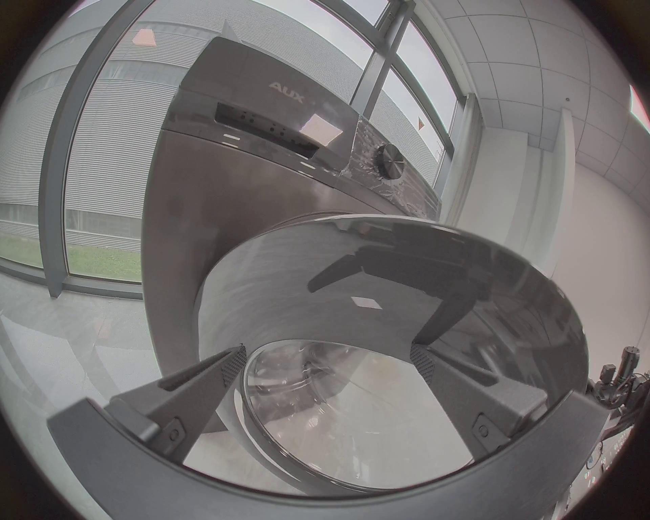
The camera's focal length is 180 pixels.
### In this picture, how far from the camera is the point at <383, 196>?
0.28 meters

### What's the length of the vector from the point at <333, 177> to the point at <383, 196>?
0.11 meters

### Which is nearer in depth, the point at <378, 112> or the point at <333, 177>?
the point at <333, 177>

